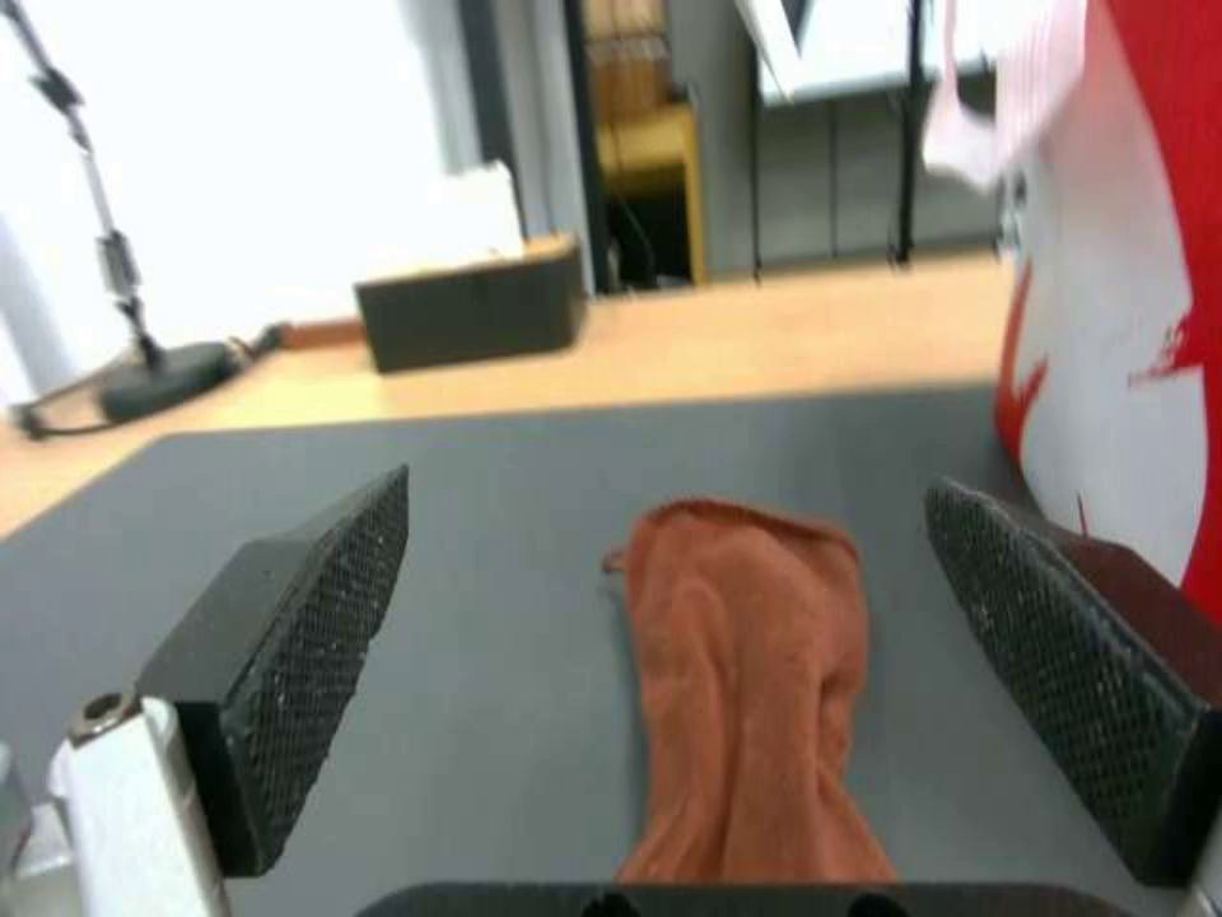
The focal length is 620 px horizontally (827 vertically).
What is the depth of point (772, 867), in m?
0.187
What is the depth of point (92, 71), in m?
0.837
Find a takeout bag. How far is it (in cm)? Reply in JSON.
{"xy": [1120, 319], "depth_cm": 21.5}
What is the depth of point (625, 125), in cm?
207.7
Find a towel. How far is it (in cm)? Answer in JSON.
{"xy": [751, 662], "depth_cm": 22.8}
